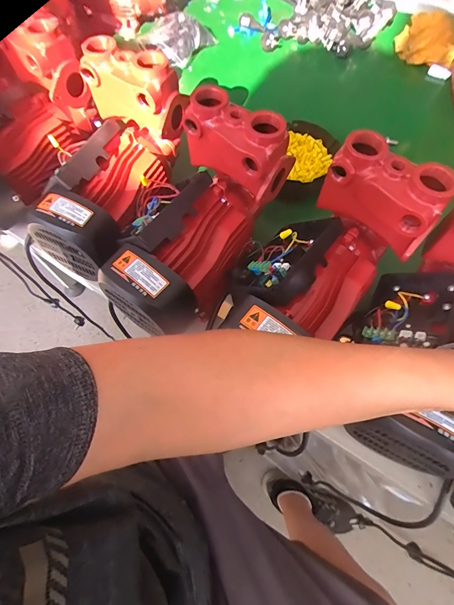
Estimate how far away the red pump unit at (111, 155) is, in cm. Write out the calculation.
Endpoints: (150, 50), (80, 277)
Physical size: about 31.0 cm
Size in pixels = sqrt((150 - 80)^2 + (277 - 50)^2) = 238 px
Focal length: about 310 px
Depth = focal length * physical size / size in pixels = 310 * 31.0 / 238 = 40.4 cm
